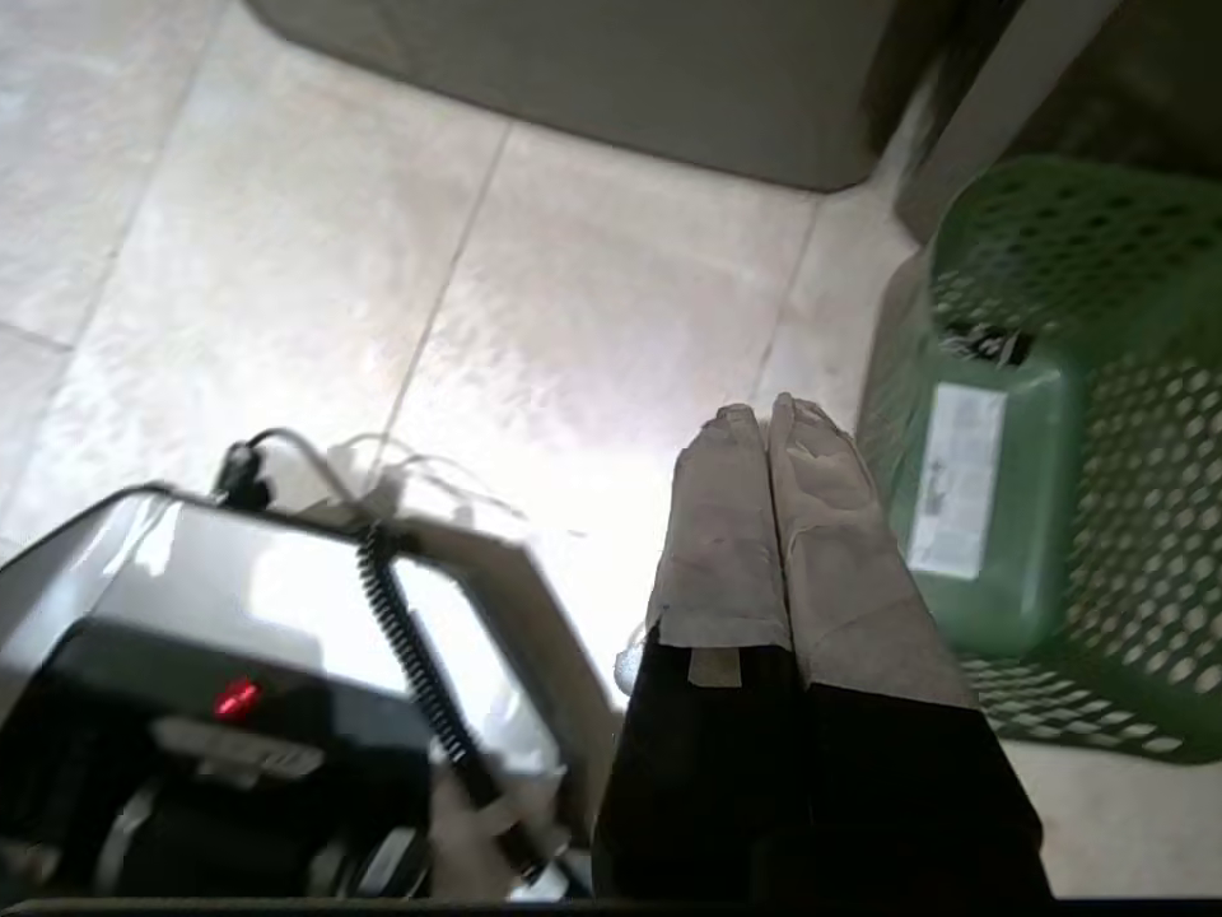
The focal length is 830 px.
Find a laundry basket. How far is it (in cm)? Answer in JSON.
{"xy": [1125, 433], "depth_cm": 77.6}
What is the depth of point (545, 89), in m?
0.816
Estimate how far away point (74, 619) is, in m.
0.587
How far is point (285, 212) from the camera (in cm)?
89.9
